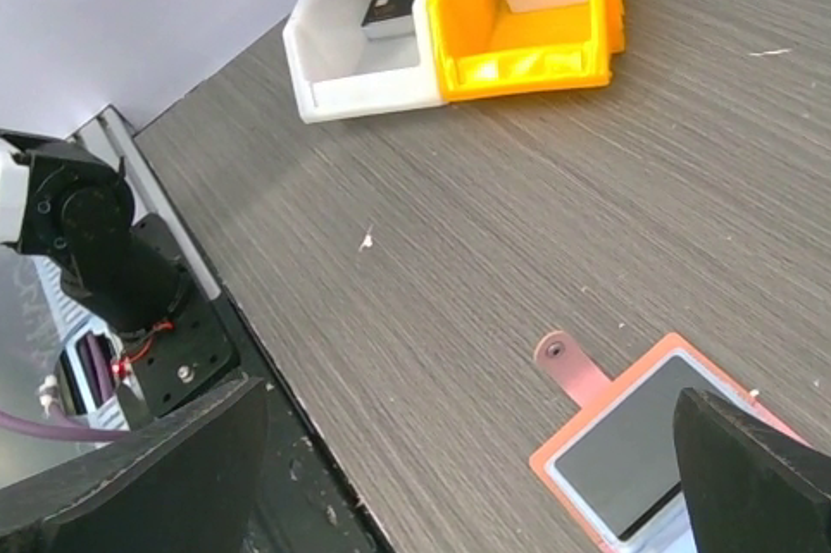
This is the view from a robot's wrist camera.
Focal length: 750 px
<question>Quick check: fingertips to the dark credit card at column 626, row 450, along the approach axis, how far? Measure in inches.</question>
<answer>about 4.0 in</answer>
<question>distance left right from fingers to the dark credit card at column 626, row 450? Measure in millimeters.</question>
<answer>right: 76 mm</answer>
